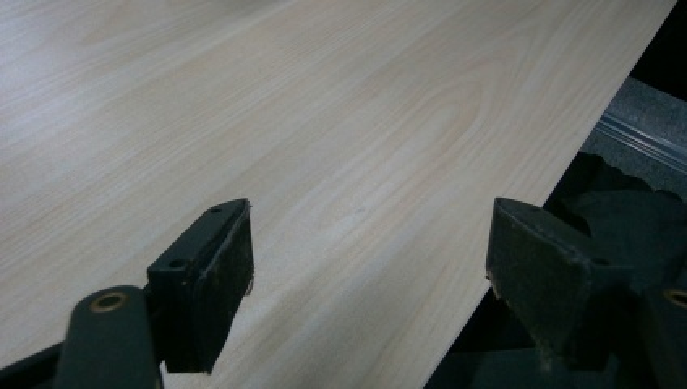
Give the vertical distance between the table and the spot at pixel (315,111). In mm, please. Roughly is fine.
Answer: It's 0 mm up.
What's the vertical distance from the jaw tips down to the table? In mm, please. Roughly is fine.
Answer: The drop is 33 mm.
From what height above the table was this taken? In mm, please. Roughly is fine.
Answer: The camera is at 132 mm.
